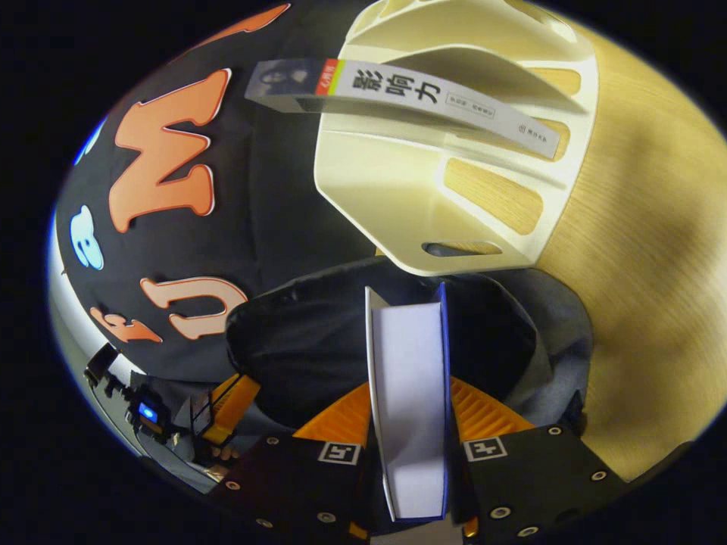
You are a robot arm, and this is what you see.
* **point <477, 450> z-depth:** 5 centimeters
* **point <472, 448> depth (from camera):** 5 centimeters
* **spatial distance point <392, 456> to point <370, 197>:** 28 centimeters
